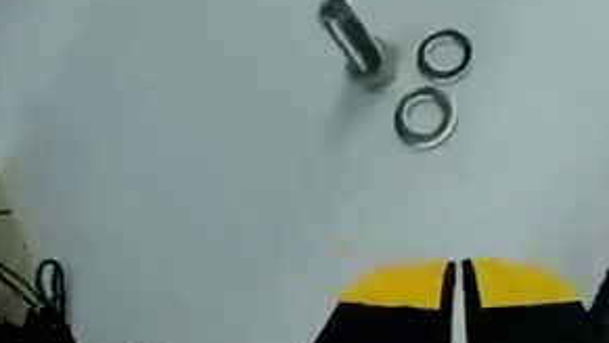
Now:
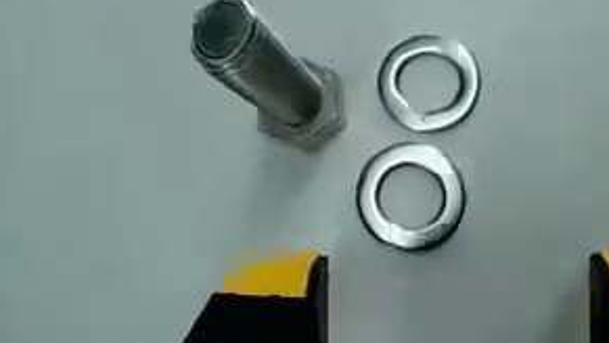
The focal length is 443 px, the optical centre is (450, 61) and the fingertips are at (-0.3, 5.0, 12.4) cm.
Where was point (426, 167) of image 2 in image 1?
[438, 100]
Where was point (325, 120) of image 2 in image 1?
[382, 74]
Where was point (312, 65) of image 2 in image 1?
[380, 41]
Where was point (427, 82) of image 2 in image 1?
[446, 55]
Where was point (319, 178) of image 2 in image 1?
[375, 105]
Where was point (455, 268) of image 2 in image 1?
[445, 161]
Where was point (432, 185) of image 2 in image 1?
[439, 110]
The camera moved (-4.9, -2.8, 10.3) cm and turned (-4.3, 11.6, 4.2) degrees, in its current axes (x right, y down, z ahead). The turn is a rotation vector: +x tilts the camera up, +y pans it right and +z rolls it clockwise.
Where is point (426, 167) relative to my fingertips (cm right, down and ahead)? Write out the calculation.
Match in image 1: (438, 100)
Lens distortion: small
Without the rotation = (438, 100) rotated by (4.3, -11.6, -4.2) degrees = (349, 71)
Parallax in y = 71 - 167 = -96 px
Pixels from centre = 71 - 61 = 10 px
Depth = (focal length × move down - pixels from centre × move ahead) / parallax = (443 × (-2.8) - 10 × 10.3) / (-96) = (-1240.4 - 103) / (-96) = -1343.4 / (-96) = 14.0 cm
Right of the camera = (x - centre x) × depth / focal length = (426 - 450) × 14.0 / 443 = -0.8 cm
Down from the camera = (y - centre y) × depth / focal length = (167 - 61) × 14.0 / 443 = 3.3 cm
From the fingertips = (right, down, depth) - fingertips = (-0.8, 3.3, 14.0) - (-0.3, 5.0, 12.4) = (-0.5, -1.7, 1.6) cm
Between the fingers? no
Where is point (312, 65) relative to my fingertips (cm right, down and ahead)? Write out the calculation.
Match in image 1: (380, 41)
Lens distortion: small
Without the rotation = (380, 41) rotated by (4.3, -11.6, -4.2) degrees = (280, 14)
Parallax in y = 14 - 65 = -51 px
Pixels from centre = 14 - 61 = -47 px
Depth = (focal length × move down - pixels from centre × move ahead) / parallax = (443 × (-2.8) - (-47) × 10.3) / (-51) = (-1240.4 - (-484.1)) / (-51) = -756.3 / (-51) = 14.8 cm
Right of the camera ≈ -4.8 cm
Down from the camera ≈ 0.2 cm
From the fingertips = (right, down, depth) - fingertips = (-4.8, 0.2, 14.8) - (-0.3, 5.0, 12.4) = (-4.5, -4.8, 2.4) cm
Between the fingers? no
